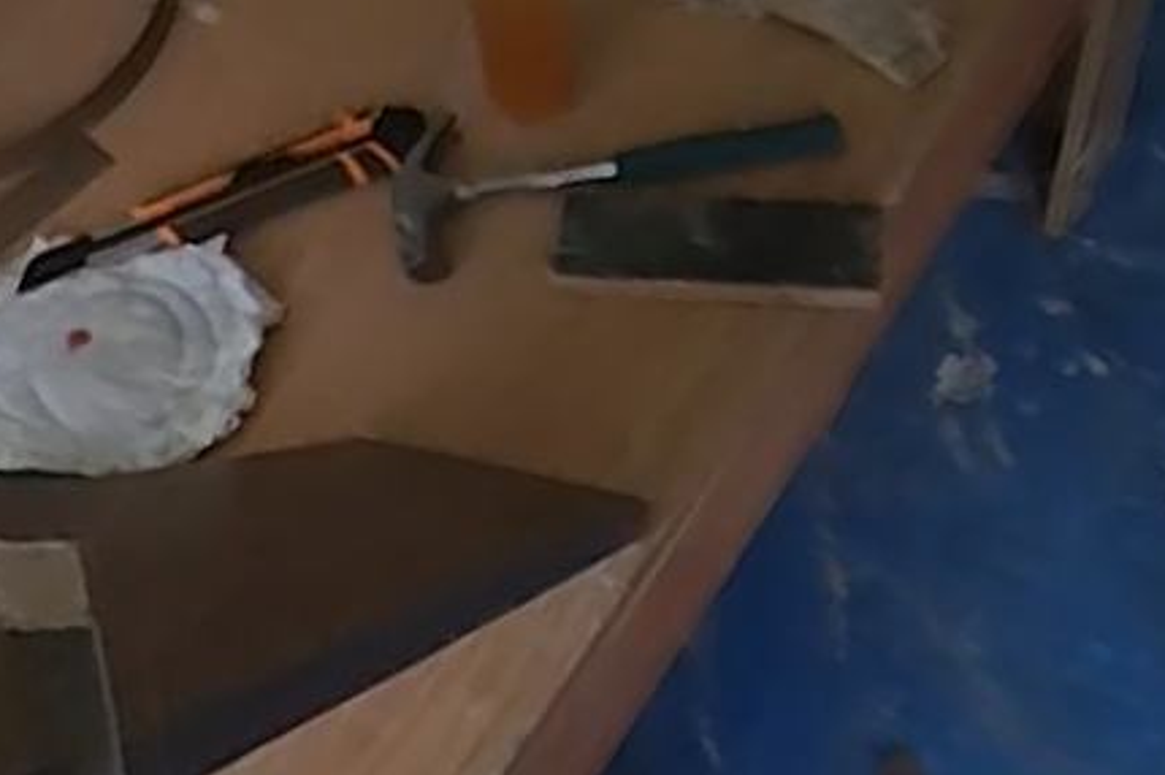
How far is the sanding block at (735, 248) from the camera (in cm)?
91.3
